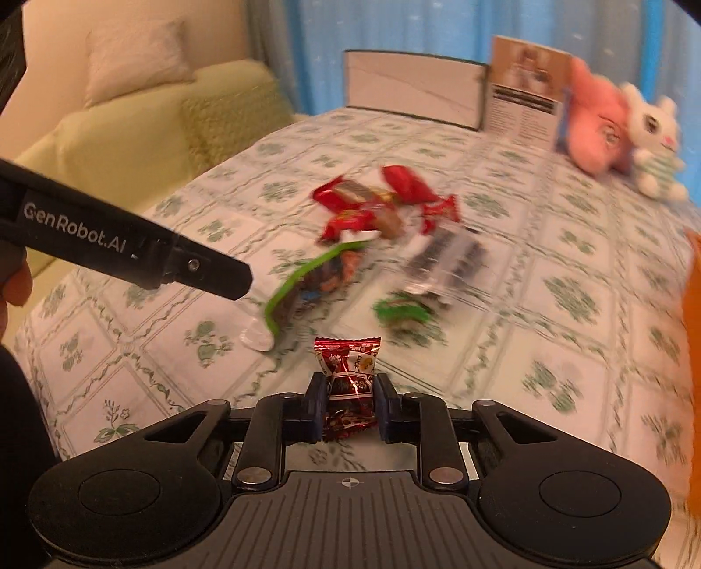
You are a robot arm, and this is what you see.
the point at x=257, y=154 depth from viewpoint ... 416 mm
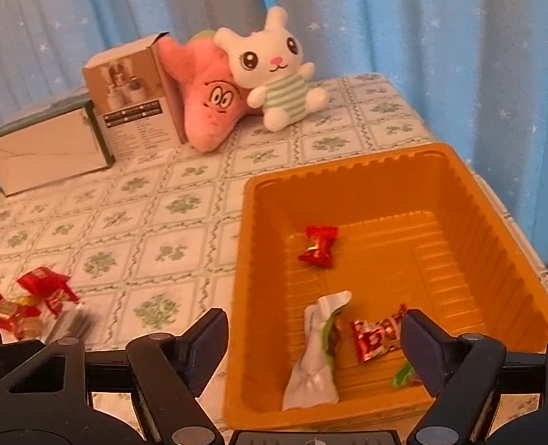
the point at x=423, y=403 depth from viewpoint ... 204 mm
